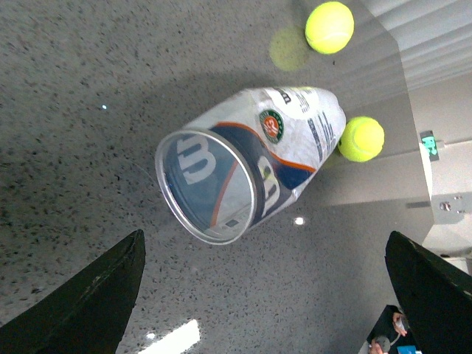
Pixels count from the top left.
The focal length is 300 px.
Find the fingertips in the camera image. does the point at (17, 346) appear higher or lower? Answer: In the camera image, the point at (17, 346) appears lower than the fingertips.
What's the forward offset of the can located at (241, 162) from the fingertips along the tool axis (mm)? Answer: The can located at (241, 162) is 67 mm ahead.
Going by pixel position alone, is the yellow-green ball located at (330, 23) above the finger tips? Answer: Yes.
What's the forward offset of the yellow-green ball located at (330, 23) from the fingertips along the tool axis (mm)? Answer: The yellow-green ball located at (330, 23) is 371 mm ahead.
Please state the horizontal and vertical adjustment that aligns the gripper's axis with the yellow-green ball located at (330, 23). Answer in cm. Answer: To center the yellow-green ball located at (330, 23) on the tool axis, the gripper moves 12 cm to the right and 6 cm up.
